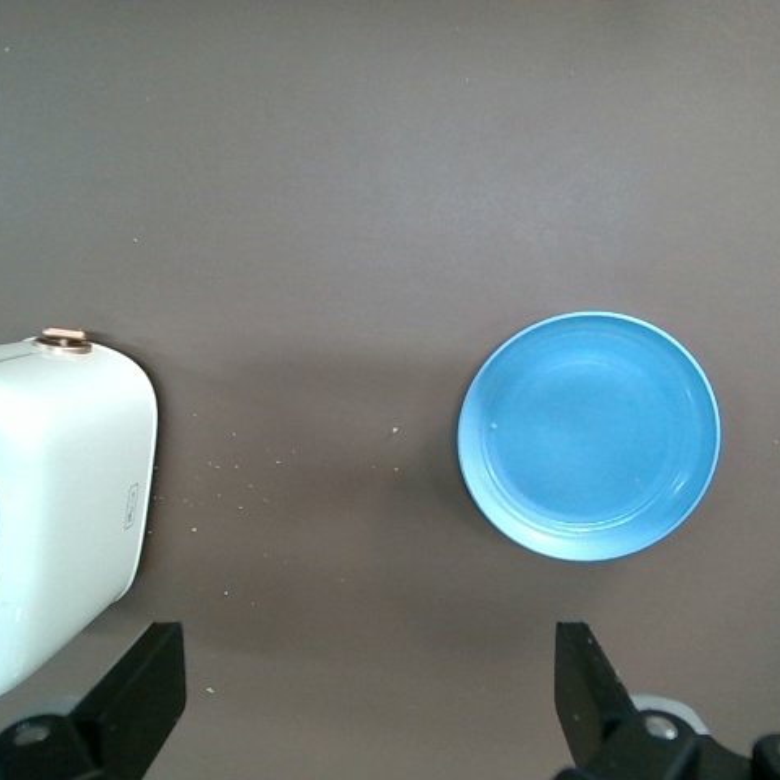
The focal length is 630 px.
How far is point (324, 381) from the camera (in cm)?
51.4
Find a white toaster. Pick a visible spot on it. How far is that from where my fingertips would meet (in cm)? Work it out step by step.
Where the fingertips would meet: at (371, 634), depth ≈ 16.4 cm
White toaster: at (21, 442), depth ≈ 37.2 cm
Forward = object depth - fingertip depth = 37.2 - 16.4 = 20.8 cm
Right of the fingertips ≈ -22.2 cm
Down from the fingertips ≈ -3.5 cm
Straight-line distance = √(forward² + right² + down²) = √(20.8² + (-22.2)² + (-3.5)²) = 30.6 cm
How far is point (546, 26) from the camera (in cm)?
45.1
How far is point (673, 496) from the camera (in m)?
0.494
